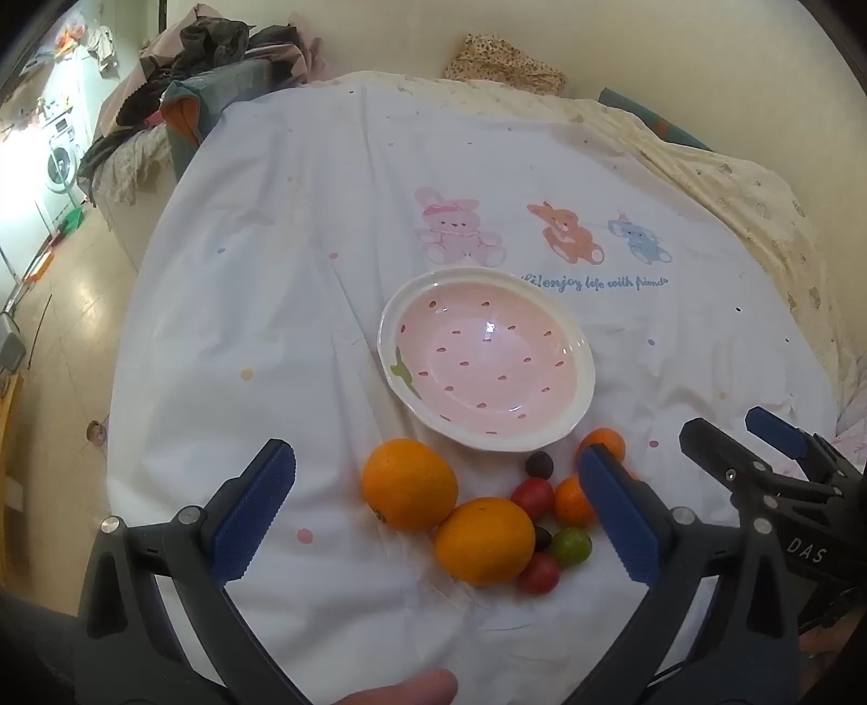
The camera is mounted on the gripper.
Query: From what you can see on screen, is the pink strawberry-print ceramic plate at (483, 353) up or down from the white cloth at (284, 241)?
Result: down
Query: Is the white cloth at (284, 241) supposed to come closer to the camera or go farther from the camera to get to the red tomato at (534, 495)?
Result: closer
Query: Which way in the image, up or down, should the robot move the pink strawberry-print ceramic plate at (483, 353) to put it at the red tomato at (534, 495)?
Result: down
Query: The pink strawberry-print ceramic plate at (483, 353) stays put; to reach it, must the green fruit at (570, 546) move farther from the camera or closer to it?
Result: farther
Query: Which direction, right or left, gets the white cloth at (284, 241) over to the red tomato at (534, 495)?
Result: right
